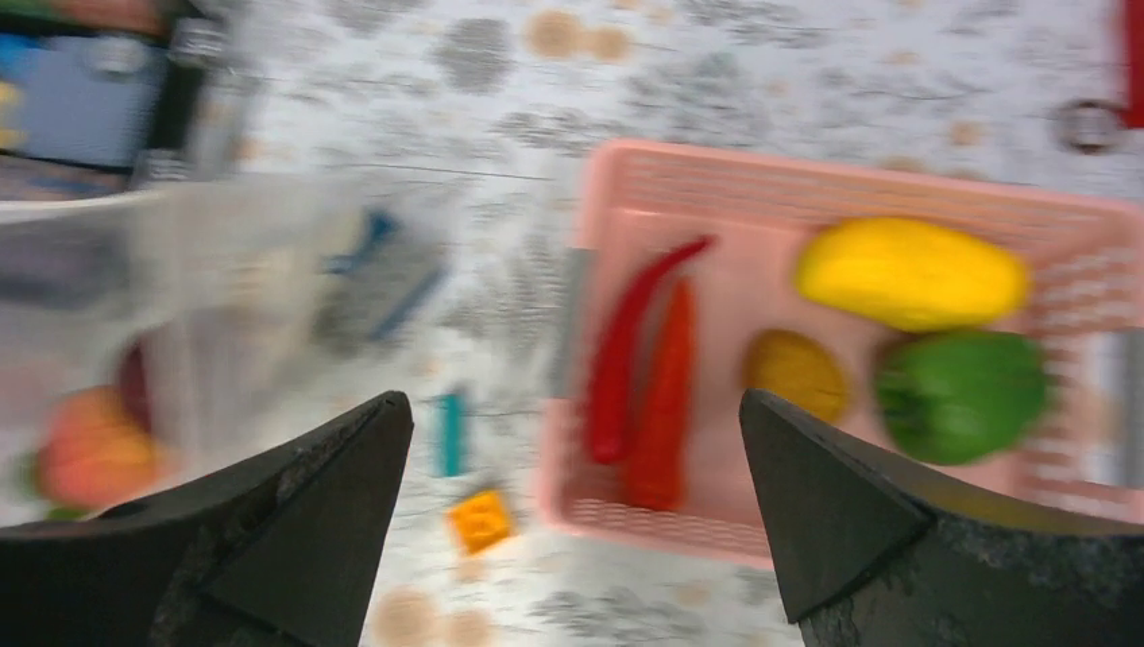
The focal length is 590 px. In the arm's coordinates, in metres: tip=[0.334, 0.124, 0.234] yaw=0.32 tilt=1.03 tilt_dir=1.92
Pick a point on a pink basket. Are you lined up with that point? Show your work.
Pink basket: pixel (673, 192)
Going straight down, the gripper lands at: (593, 414)
Offset right in the picture ≈ 0.051 m
Offset up in the picture ≈ 0.135 m
Picture right, in the arm's axes = (cos(yaw), sin(yaw)) = (cos(0.32), sin(0.32)) = (0.949, 0.315)
Picture up, in the arm's axes = (-sin(yaw), cos(yaw)) = (-0.315, 0.949)
Move = offset right · picture right + offset up · picture up = 0.051 · (0.949, 0.315) + 0.135 · (-0.315, 0.949) = (0.006, 0.144) m
New position = tip + move = (0.334, 0.124) + (0.006, 0.144) = (0.340, 0.268) m
Length of the move = √(0.006² + 0.144²) = 0.144 m
Lined up (within 0.02 m)? 0.144 ≥ 0.02, so no
